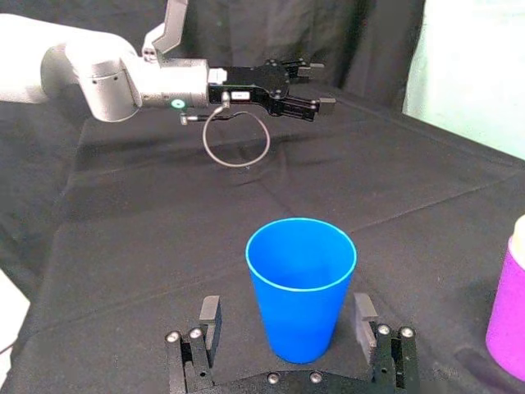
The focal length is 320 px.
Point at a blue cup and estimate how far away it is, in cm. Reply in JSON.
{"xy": [301, 258], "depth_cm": 22.6}
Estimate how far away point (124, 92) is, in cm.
37.0
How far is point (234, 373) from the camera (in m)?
0.212
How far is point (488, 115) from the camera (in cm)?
74.1
